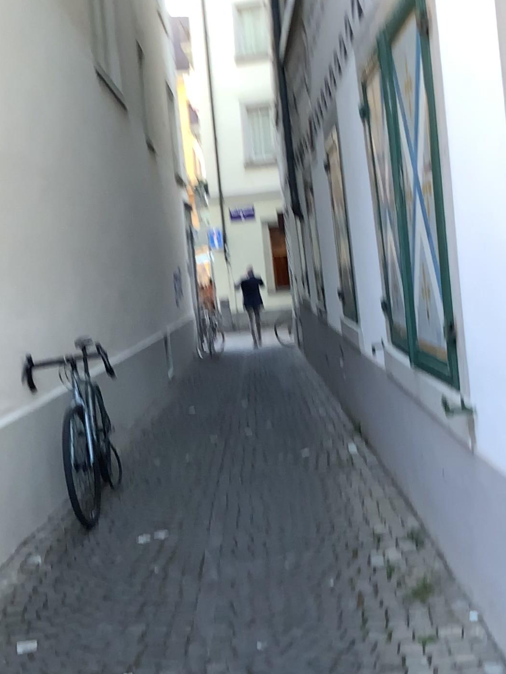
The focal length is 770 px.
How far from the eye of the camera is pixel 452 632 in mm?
2729

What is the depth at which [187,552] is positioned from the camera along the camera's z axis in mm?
3868

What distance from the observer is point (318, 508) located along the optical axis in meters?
4.32

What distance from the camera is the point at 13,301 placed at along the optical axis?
435cm

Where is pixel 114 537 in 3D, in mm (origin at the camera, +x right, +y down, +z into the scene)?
(-740, 1075, 4143)

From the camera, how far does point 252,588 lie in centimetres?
337

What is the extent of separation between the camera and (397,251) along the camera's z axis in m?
3.56

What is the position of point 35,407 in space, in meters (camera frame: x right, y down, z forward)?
(-1.28, 0.41, 4.51)

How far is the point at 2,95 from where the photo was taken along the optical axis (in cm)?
438

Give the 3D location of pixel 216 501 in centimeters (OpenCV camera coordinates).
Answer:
(-22, 98, 464)

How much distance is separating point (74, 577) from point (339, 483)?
1.79 m

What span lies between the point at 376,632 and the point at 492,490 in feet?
2.61

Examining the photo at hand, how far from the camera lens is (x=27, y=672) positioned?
8.98ft

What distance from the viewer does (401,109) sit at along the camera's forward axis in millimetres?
3162
